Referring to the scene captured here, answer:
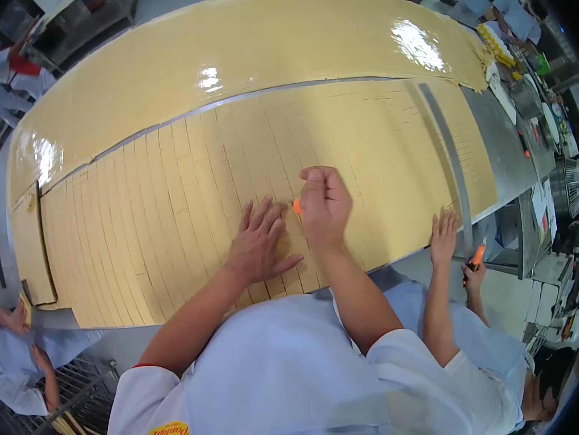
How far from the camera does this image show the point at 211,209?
0.47 metres

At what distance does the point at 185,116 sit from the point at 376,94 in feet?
1.67

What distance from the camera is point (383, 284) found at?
2.288 ft

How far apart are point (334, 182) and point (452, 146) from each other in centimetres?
41.9

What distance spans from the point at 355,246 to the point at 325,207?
232 mm

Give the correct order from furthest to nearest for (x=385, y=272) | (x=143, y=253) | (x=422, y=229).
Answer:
(x=385, y=272) → (x=422, y=229) → (x=143, y=253)

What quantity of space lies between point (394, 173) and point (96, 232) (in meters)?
0.82

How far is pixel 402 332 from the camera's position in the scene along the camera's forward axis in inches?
11.96

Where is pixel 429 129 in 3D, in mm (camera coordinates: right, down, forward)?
(418, -257, 532)

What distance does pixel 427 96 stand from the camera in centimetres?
45.7

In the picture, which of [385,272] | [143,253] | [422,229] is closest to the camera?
[143,253]

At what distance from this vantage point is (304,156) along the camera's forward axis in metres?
0.50

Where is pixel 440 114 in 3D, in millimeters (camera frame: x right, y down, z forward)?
(411, -275, 457)

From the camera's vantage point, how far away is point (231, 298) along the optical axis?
37.3 centimetres

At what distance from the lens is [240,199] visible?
1.568ft

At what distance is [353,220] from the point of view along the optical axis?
50.1 cm

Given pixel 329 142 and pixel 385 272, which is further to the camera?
pixel 385 272

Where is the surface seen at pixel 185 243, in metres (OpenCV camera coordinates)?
(-0.233, 0.059, 0.462)

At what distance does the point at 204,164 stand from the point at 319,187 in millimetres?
299

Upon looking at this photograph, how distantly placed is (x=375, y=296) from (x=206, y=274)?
0.35 meters

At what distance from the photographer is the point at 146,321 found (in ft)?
1.48

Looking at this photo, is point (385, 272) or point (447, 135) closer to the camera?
point (447, 135)
